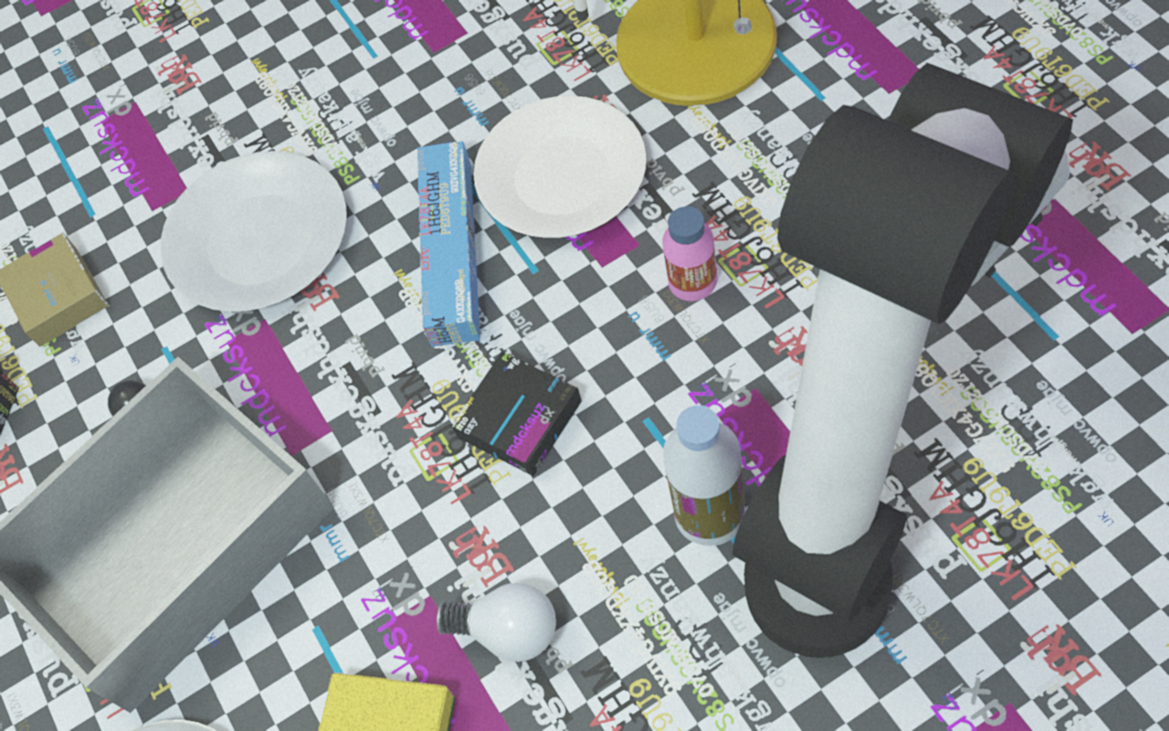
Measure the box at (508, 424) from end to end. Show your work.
Actual size ≈ 8.4 cm
Opposite edges: (490, 454), (543, 371)
Apparent size = √((543 - 490)² + (454 - 371)²) = 98 px
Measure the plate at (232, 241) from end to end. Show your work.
Actual size ≈ 17.7 cm
Opposite edges: (167, 274), (339, 188)
Apparent size = √((339 - 167)² + (274 - 188)²) = 192 px
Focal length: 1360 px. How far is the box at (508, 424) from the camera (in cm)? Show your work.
Distance from the camera = focal length · actual size / apparent size = 1360 · 8.4 / 98 = 116.6 cm
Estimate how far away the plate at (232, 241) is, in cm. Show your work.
Distance from the camera = focal length · actual size / apparent size = 1360 · 17.7 / 192 = 125.4 cm
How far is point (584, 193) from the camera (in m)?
1.261
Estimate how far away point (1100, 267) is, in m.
1.158
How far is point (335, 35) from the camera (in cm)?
140.3
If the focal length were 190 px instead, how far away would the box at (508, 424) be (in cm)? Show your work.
Distance from the camera = focal length · actual size / apparent size = 190 · 8.4 / 98 = 16.3 cm
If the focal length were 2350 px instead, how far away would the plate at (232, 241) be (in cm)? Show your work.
Distance from the camera = focal length · actual size / apparent size = 2350 · 17.7 / 192 = 216.6 cm
